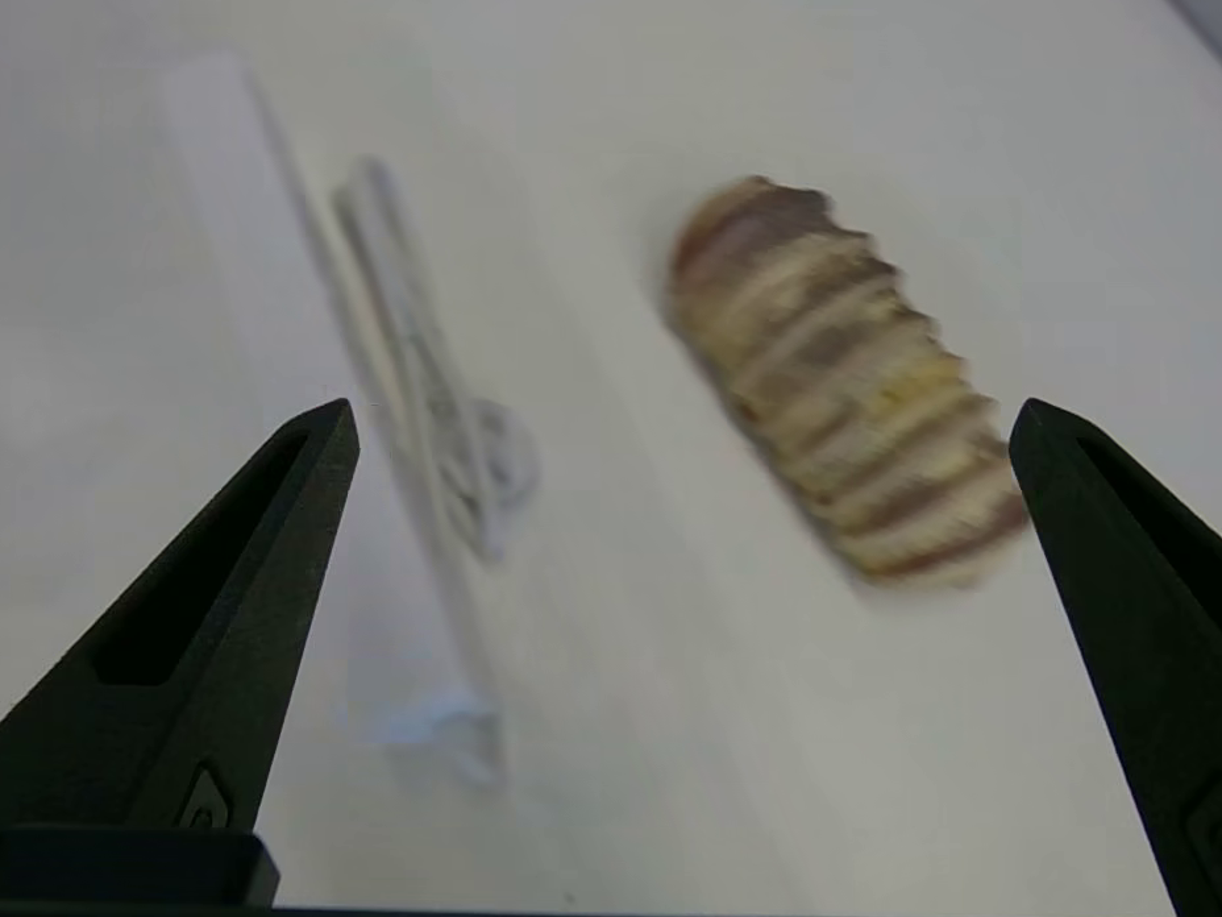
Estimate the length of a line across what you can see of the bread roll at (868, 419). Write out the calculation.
Real span ≈ 15.7 cm
Opposite edges: (706, 199), (982, 573)
Span in pixels = √((982 - 706)² + (573 - 199)²) = 465 px
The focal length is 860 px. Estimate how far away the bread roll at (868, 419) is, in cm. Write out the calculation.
Depth = focal length · real span / span in pixels = 860 · 15.7 / 465 = 29.0 cm
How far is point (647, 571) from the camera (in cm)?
29.7
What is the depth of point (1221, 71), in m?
0.399
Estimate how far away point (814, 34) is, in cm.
38.3
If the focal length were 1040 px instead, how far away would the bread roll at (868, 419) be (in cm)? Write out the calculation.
Depth = focal length · real span / span in pixels = 1040 · 15.7 / 465 = 35.1 cm
